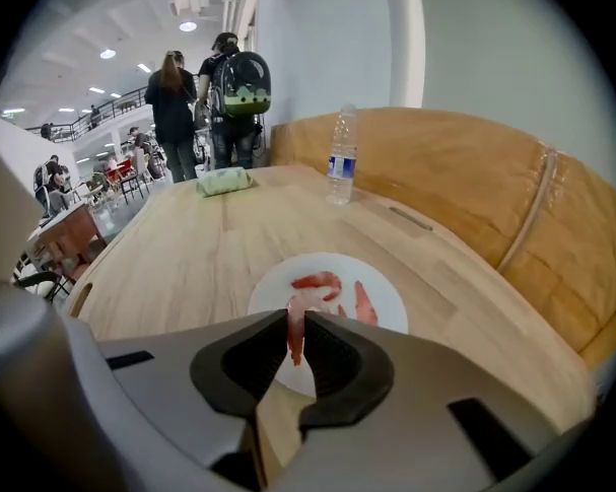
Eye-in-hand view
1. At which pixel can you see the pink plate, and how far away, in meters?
I'd need a view that shows the pink plate, and this one doesn't.
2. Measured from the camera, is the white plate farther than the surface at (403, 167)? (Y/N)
N
